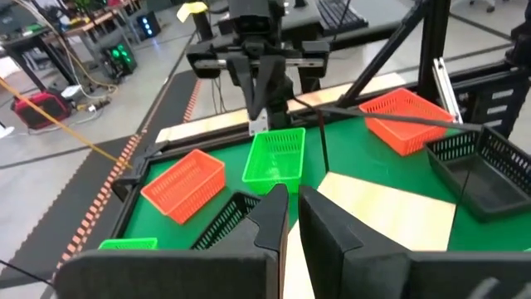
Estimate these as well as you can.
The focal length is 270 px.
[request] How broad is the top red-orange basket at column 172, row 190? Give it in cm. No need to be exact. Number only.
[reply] 15
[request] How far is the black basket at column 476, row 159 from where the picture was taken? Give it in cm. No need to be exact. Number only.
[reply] 48
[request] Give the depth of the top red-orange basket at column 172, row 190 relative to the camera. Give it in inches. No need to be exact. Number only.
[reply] 23
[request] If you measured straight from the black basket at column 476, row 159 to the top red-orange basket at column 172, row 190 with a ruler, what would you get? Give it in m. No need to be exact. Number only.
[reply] 0.60
